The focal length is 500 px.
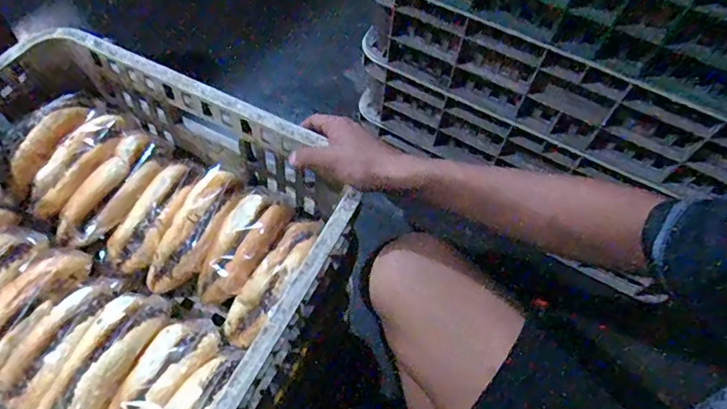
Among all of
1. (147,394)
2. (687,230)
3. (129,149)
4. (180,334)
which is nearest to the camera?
(687,230)

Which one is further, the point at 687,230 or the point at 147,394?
the point at 147,394

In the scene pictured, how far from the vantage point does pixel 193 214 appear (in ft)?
1.68

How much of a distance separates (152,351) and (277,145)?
0.770 feet

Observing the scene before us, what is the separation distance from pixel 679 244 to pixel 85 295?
0.51m

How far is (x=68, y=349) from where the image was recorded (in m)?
0.44

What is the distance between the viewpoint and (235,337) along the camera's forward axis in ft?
1.62

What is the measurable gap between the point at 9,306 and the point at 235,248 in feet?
0.68

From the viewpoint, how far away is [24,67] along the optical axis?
0.57m

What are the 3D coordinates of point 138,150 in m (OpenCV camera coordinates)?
(-0.249, -0.060, 0.545)

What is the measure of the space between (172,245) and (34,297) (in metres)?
0.13

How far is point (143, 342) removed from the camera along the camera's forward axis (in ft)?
1.48

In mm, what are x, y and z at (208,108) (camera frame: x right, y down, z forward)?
(-169, -105, 540)

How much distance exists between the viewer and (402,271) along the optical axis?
480mm

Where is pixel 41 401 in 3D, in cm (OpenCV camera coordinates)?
(-28.0, 17.1, 42.8)

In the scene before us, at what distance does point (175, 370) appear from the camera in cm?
43.4

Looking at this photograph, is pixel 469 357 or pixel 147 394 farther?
pixel 469 357

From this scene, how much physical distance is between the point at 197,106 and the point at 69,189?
0.16 m

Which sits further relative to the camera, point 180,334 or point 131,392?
point 180,334

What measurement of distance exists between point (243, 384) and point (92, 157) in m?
0.33

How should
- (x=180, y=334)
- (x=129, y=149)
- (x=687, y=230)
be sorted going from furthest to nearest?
(x=129, y=149), (x=180, y=334), (x=687, y=230)

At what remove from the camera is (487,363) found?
0.46 m

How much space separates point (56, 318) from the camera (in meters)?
0.46
